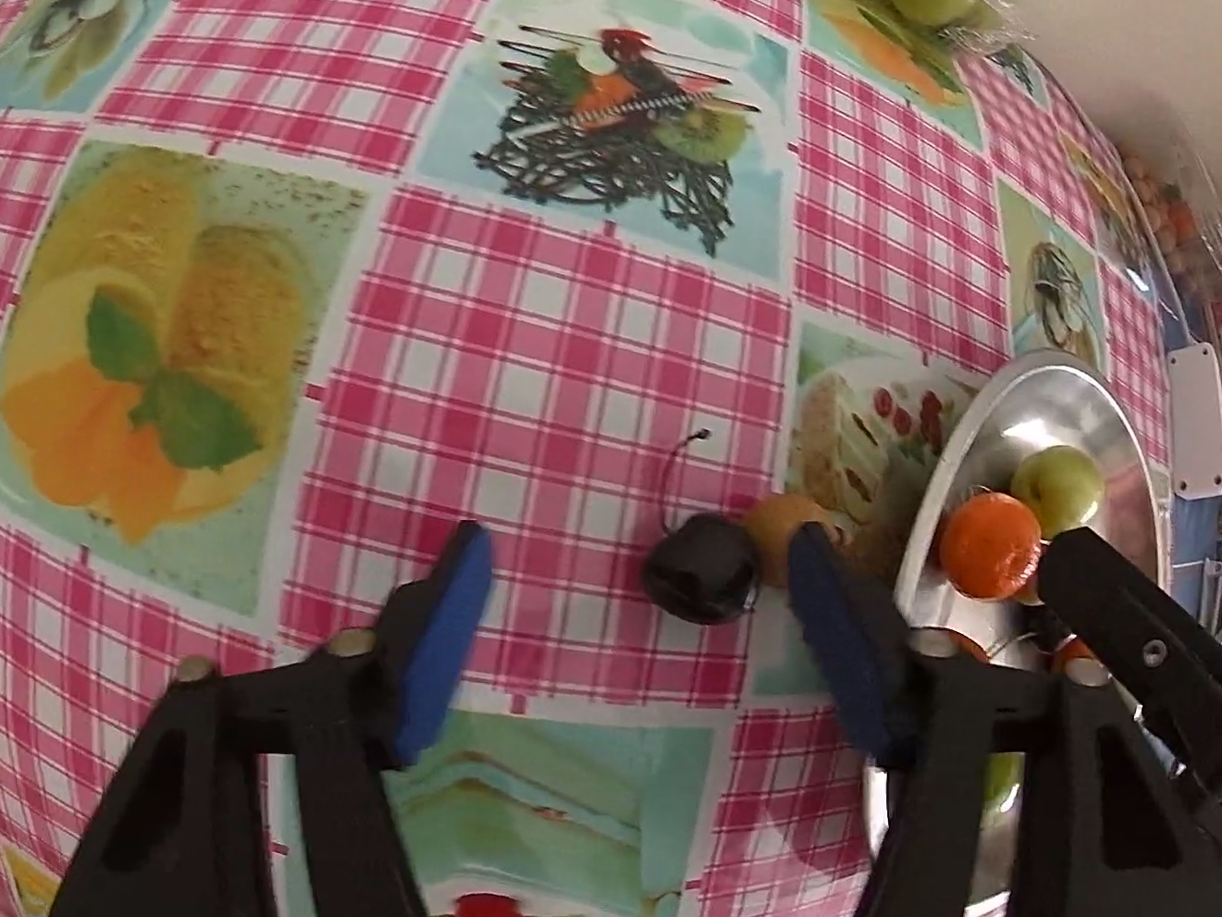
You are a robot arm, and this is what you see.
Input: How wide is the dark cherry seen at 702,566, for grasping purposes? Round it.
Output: Around 3 cm, I'd say.
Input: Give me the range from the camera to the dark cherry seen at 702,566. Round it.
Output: The depth is 13 cm.
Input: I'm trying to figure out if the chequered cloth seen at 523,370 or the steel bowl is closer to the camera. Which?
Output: The closer one is the chequered cloth.
